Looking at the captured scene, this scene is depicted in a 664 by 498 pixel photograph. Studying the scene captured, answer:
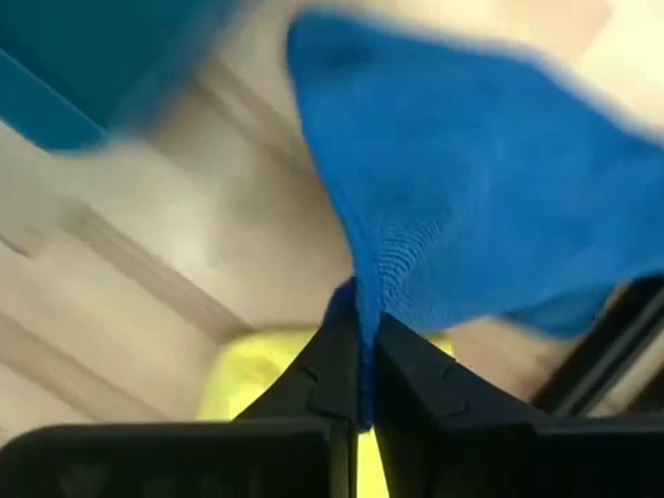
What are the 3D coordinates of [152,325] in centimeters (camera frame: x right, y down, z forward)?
(-9.9, 4.3, 24.8)

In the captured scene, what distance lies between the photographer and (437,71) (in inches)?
9.10

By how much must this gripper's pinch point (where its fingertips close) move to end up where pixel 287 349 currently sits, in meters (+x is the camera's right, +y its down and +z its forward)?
(-0.034, 0.036, 0.135)

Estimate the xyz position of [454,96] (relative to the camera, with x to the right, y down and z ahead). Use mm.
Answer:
(63, -79, 232)

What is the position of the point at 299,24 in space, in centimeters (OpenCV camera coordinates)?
(-1.7, -11.5, 23.0)

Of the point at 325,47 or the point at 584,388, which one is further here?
the point at 584,388

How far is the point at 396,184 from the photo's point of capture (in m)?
0.224

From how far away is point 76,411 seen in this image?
251 millimetres

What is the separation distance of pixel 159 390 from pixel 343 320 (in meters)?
0.199

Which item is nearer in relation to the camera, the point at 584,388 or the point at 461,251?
the point at 461,251

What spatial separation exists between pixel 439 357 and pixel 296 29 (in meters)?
0.205

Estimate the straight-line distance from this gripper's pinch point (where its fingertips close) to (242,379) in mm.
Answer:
144

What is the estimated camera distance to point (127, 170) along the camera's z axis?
0.235 metres

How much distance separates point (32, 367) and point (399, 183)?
0.222 meters

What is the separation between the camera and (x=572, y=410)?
0.264 meters

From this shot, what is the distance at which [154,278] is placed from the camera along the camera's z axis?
24.4 cm

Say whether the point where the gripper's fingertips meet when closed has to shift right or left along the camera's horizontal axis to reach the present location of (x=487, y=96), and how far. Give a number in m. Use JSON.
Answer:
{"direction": "right", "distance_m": 0.072}

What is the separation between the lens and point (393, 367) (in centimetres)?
7.8

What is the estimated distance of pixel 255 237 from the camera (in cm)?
24.7

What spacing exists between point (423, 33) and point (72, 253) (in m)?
0.222

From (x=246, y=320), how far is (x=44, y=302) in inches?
4.28

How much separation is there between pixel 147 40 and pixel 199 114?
43 millimetres

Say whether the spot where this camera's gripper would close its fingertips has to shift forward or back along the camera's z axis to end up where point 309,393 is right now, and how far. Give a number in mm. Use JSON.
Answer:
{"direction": "back", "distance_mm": 45}

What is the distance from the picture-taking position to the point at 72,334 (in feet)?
0.801
